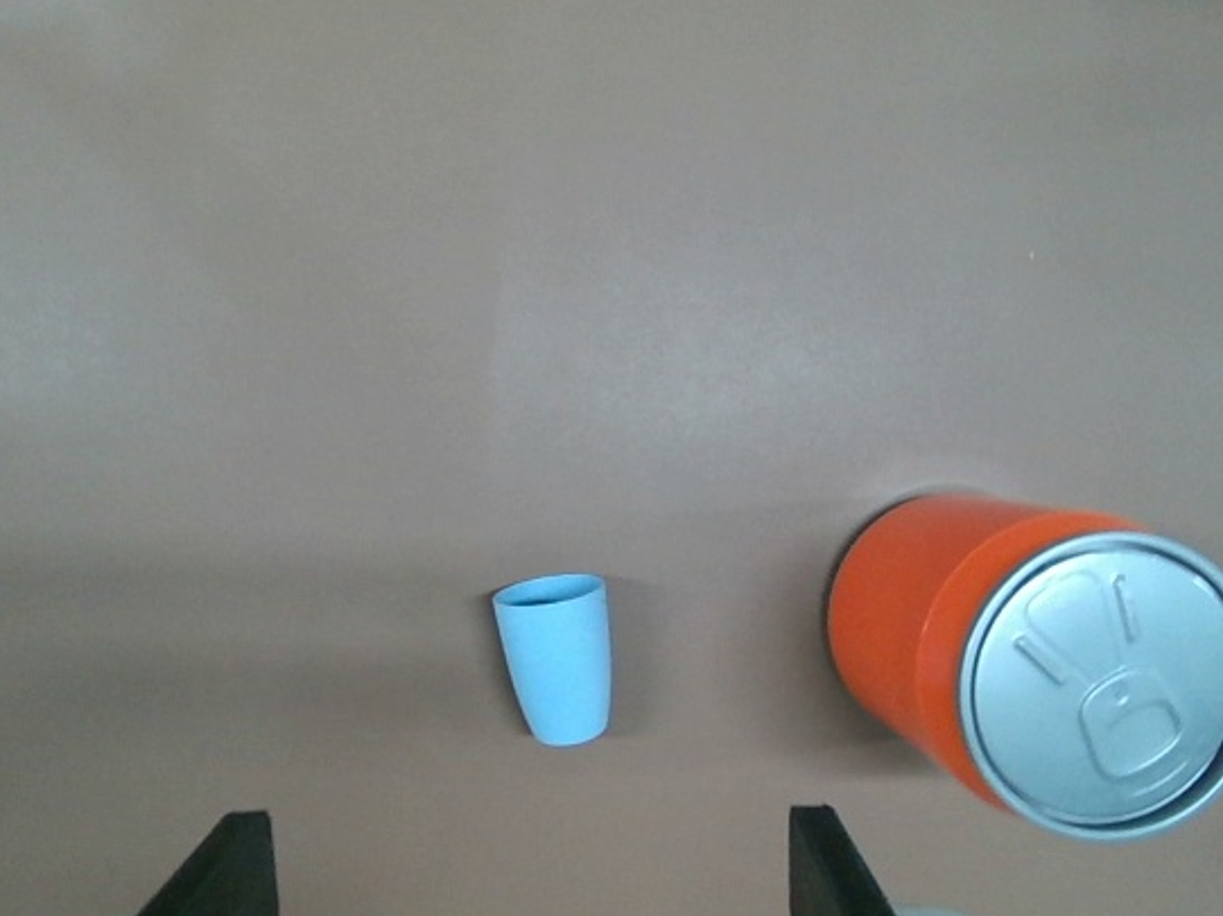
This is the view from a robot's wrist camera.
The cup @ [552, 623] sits 58 centimetres from the camera.
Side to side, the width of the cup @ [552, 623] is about 7 centimetres.
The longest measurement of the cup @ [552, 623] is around 12 centimetres.
